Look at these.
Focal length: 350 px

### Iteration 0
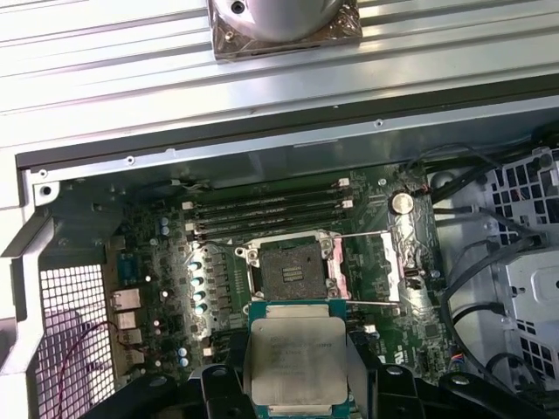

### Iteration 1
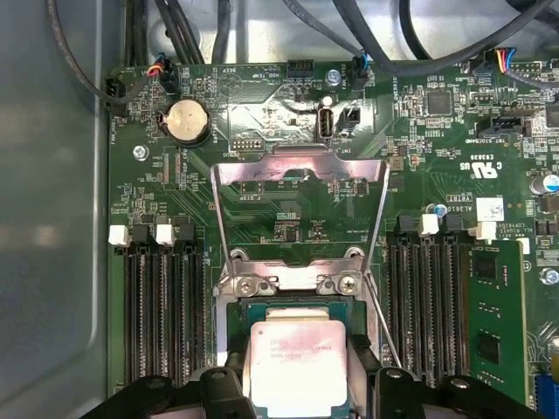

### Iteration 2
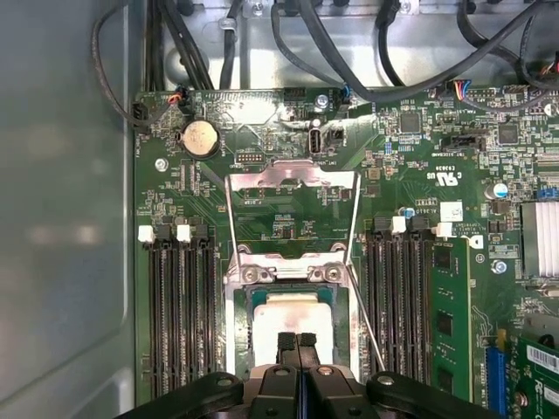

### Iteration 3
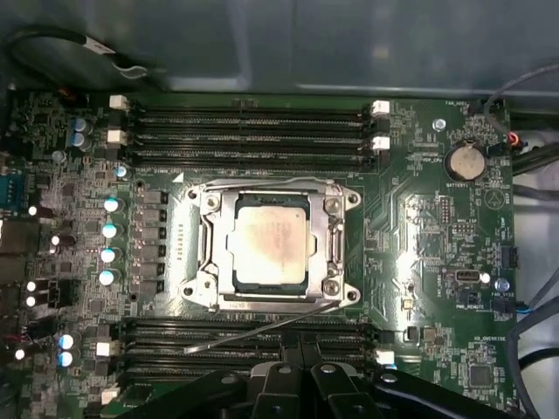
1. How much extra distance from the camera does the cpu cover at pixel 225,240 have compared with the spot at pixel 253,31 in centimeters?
4
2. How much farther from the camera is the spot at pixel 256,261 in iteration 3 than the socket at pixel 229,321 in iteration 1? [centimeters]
3
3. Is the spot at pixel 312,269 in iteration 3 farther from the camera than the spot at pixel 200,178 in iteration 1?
Yes.
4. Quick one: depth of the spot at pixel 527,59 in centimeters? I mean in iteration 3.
17
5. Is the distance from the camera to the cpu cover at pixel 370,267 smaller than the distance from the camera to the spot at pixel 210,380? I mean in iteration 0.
No.
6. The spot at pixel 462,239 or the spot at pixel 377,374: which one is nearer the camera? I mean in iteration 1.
spot at pixel 377,374
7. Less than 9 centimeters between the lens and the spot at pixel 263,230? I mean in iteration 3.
No.
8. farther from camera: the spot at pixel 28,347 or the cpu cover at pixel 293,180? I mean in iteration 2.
cpu cover at pixel 293,180
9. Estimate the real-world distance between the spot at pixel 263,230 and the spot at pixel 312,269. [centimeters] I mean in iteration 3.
3
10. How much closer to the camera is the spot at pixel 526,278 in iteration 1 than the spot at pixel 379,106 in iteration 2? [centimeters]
4
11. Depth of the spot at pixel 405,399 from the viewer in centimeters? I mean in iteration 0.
10
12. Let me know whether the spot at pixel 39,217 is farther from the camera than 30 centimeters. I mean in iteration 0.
No.
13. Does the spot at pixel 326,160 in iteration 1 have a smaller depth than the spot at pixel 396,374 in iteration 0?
No.
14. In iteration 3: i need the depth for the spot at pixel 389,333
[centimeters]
18
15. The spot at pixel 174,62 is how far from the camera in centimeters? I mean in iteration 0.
37
